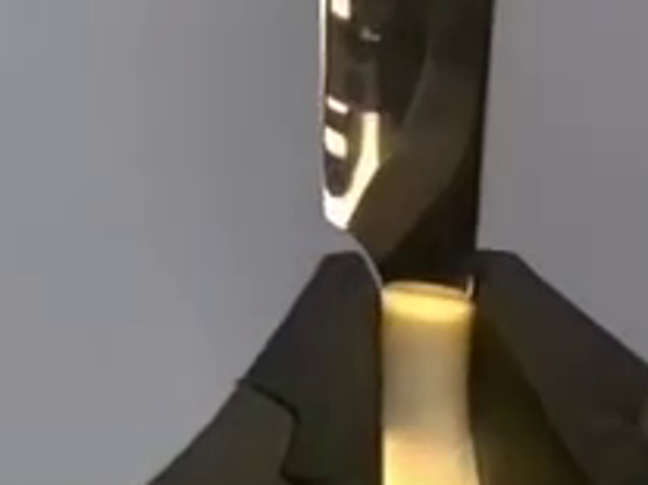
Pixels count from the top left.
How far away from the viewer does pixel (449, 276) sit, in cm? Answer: 9.4
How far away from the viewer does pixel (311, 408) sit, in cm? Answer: 7.2
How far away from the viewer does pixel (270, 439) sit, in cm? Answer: 6.8
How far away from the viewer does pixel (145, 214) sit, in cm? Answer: 15.9
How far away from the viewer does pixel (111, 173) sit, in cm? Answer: 15.8
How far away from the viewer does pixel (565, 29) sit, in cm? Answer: 14.0
